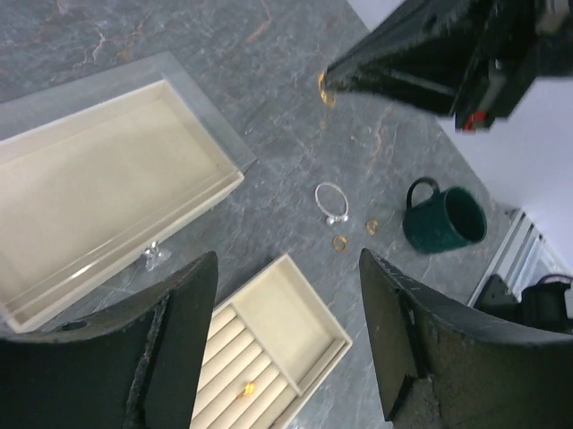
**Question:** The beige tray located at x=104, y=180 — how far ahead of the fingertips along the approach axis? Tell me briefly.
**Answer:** Something like 152 mm.

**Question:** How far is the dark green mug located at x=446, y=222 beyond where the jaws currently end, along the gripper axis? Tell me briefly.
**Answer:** 217 mm forward.

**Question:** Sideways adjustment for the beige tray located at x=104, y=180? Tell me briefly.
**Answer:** Roughly 172 mm left.

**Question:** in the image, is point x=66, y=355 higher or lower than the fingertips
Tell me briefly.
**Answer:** In the image, point x=66, y=355 appears lower than the fingertips.

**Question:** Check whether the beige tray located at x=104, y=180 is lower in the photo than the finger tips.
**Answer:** No.

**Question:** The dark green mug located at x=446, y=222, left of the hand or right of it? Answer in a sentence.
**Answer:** Pretty sure it's right.

